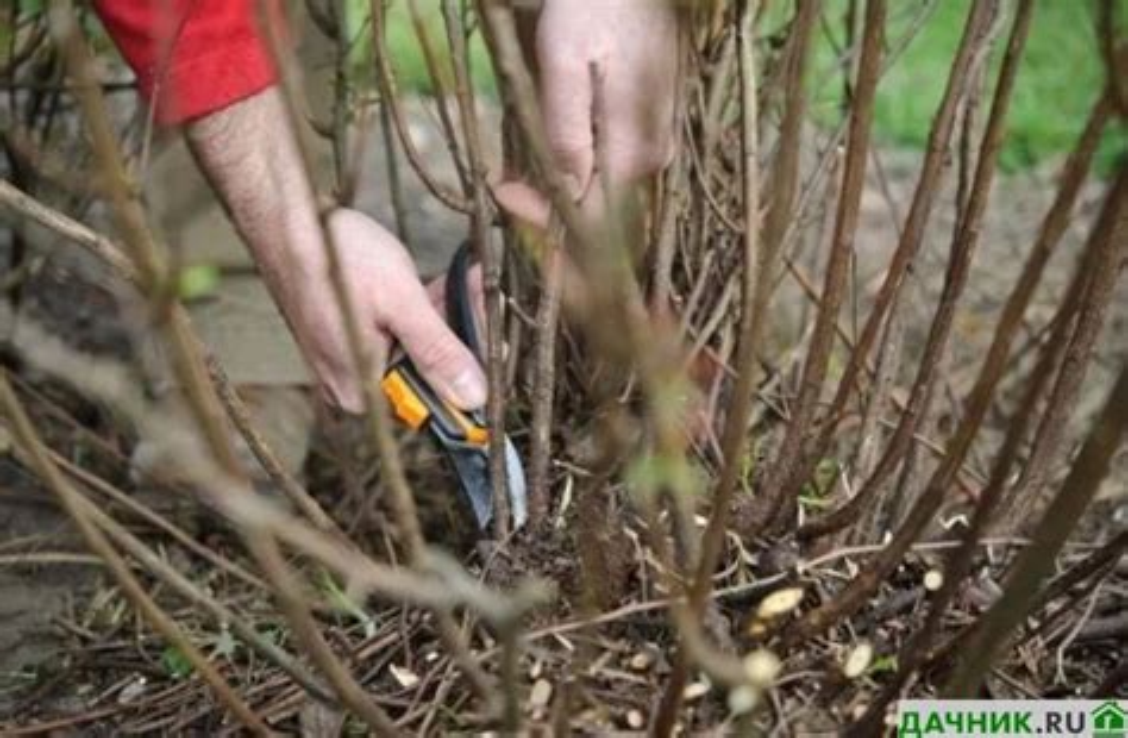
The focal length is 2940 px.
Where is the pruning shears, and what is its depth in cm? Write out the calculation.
Pixel: (455, 420)
Edges: (455, 253), (486, 524)
Apparent size = sqrt((486 - 455)**2 + (524 - 253)**2) = 273 px
True size ~ 16.0 cm
Distance = focal length * true size / apparent size = 2940 * 16.0 / 273 = 172.3 cm
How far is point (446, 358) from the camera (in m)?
1.707
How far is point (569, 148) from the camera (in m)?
1.680
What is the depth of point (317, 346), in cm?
171.3
